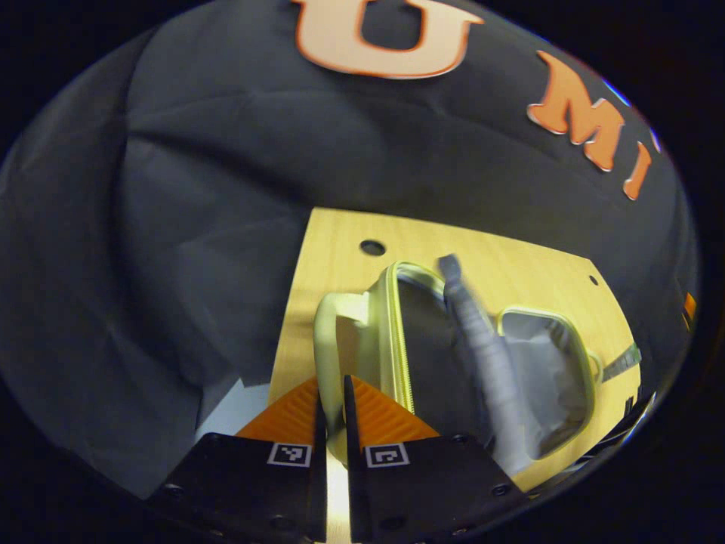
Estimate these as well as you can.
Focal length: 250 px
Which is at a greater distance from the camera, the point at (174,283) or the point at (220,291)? The point at (220,291).
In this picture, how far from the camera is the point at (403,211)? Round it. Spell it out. Sixty-one centimetres.
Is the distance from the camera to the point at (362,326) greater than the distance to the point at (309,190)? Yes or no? No.
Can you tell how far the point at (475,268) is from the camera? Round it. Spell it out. Fifty-three centimetres.
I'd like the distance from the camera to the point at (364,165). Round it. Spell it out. Forty-nine centimetres.
